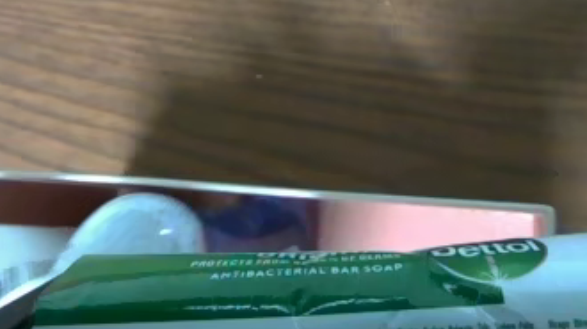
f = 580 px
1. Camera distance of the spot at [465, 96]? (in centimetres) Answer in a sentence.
In camera coordinates, the spot at [465, 96] has a depth of 23.0 cm.
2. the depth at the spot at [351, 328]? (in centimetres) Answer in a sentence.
The spot at [351, 328] appears at a camera distance of 7.0 cm.
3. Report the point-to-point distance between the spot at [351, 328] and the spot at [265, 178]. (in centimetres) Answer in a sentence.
The estimated distance from the spot at [265, 178] to the spot at [351, 328] is 19.0 cm.
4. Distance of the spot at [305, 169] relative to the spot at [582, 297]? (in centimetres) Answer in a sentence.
The direct distance between the spot at [582, 297] and the spot at [305, 169] works out to 18.7 cm.
